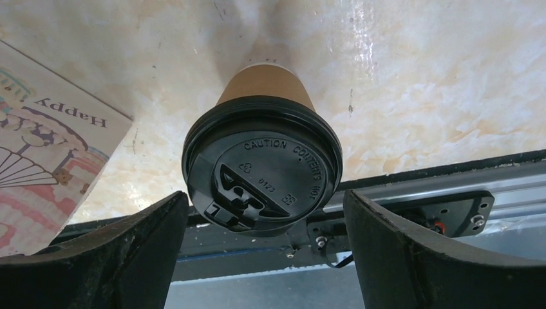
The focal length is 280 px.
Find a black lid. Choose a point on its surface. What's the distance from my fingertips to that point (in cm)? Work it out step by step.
Where the fingertips would meet: at (265, 194), depth ≈ 14.9 cm
Black lid: at (262, 163), depth ≈ 13.8 cm
Forward = object depth - fingertip depth = 13.8 - 14.9 = -1.1 cm
Right of the fingertips ≈ -0.1 cm
Down from the fingertips ≈ -1.7 cm
Total distance = √(forward² + right² + down²) = √((-1.1)² + (-0.1)² + (-1.7)²) = 2.0 cm
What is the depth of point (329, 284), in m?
0.420
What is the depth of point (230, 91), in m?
0.170
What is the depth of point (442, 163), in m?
0.272
